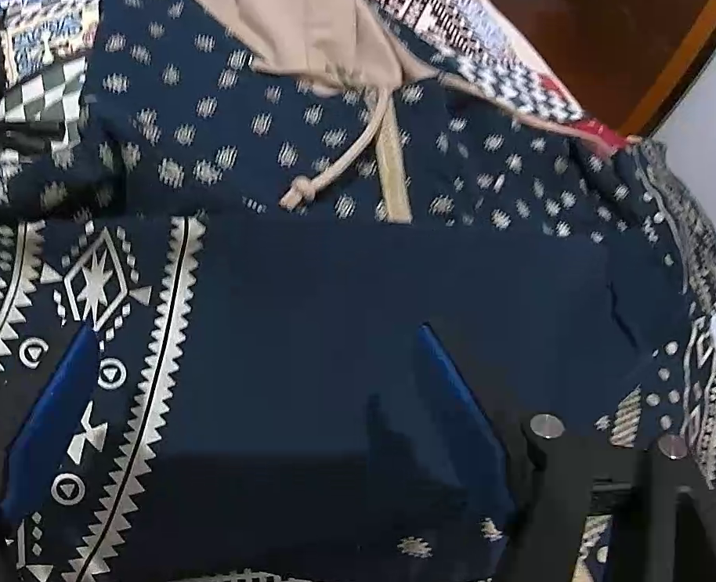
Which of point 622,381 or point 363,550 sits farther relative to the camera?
point 622,381

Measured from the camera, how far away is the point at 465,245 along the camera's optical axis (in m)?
0.246

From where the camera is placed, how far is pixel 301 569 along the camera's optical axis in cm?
13.8

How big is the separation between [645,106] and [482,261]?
1117 millimetres

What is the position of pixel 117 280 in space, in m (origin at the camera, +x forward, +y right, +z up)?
(0.166, -0.090, 0.002)

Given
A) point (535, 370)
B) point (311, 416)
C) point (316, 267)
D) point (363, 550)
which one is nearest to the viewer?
point (363, 550)

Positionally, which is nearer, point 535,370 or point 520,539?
point 520,539

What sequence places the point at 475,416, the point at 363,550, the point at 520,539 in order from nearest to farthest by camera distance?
1. the point at 520,539
2. the point at 475,416
3. the point at 363,550

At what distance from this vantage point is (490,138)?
29.2cm

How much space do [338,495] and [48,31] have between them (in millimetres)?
290

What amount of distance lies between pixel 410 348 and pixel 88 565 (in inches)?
5.93

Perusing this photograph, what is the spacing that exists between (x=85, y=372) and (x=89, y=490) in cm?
6.6

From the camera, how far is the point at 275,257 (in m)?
0.195

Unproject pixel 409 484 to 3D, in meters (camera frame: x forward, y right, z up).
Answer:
(0.173, 0.022, -0.074)

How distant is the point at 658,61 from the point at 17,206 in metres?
1.972

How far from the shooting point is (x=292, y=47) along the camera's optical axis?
0.245 meters

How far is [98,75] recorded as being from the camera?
183mm

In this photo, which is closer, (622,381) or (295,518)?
(295,518)

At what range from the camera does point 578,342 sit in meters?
0.257

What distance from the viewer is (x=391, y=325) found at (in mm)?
209

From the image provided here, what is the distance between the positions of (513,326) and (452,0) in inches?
14.98

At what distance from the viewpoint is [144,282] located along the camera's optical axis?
0.561 ft

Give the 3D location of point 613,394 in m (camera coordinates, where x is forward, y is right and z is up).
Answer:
(0.242, 0.147, -0.063)
